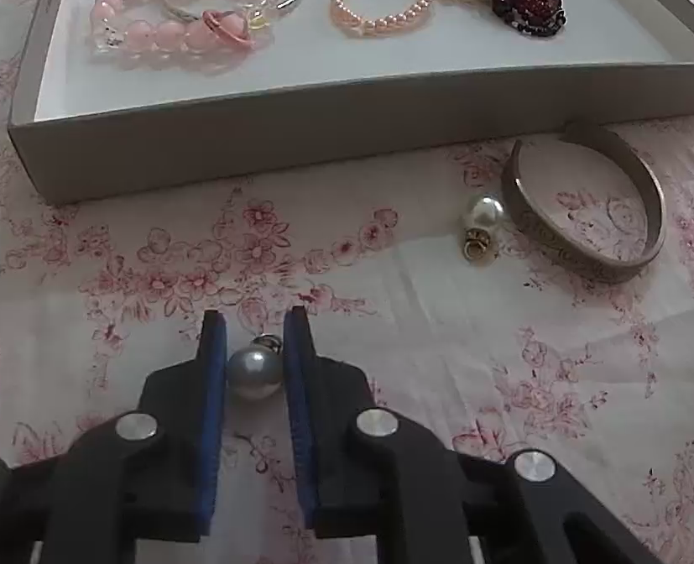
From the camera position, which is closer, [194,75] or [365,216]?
[365,216]

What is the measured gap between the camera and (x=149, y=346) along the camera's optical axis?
12.6 centimetres

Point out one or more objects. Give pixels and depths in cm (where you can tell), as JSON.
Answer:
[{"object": "pink pearl strand", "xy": [378, 0]}, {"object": "grey tray", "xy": [341, 138], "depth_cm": 15.3}, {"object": "pearl earring", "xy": [254, 375], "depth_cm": 12.1}, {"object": "pink bead bracelet", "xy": [164, 21]}, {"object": "wide silver cuff", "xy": [584, 201], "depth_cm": 16.9}]

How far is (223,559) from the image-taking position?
4.03 inches

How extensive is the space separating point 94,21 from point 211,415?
187 millimetres

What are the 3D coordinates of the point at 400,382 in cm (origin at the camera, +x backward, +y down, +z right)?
(-13.0, 2.6, 1.4)

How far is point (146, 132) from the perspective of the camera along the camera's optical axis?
0.417 feet

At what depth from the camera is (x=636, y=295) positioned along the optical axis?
151 mm

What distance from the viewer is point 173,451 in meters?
0.07

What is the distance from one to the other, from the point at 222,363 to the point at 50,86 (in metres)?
0.12

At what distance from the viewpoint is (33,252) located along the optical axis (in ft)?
0.44

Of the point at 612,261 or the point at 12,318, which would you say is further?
the point at 612,261

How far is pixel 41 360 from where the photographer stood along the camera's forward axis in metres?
0.12

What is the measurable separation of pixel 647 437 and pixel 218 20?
0.21 m

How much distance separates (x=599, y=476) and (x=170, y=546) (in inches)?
4.26

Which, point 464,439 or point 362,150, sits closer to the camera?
point 464,439

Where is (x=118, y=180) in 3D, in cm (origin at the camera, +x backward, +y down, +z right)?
(-14.0, -2.9, -6.7)

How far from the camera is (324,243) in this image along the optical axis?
0.487 feet
